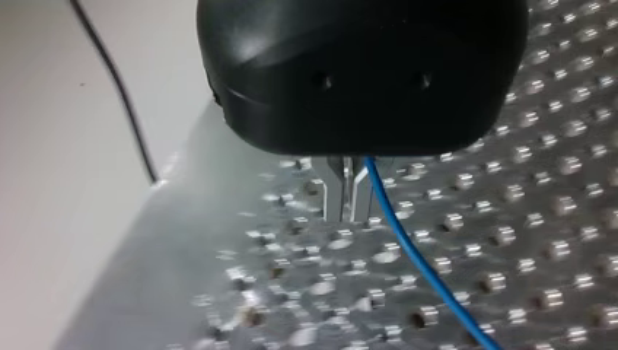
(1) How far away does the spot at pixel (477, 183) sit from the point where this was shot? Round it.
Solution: 20 cm.
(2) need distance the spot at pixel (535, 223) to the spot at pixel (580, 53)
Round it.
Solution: 10 cm.
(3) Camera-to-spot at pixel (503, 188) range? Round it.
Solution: 19 cm.
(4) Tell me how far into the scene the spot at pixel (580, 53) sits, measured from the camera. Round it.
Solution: 22 cm.
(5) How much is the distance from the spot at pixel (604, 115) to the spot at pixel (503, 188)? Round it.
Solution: 6 cm.
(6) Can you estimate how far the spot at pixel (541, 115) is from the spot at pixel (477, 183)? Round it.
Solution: 5 cm.
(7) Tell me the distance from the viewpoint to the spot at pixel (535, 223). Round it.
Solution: 18 cm.
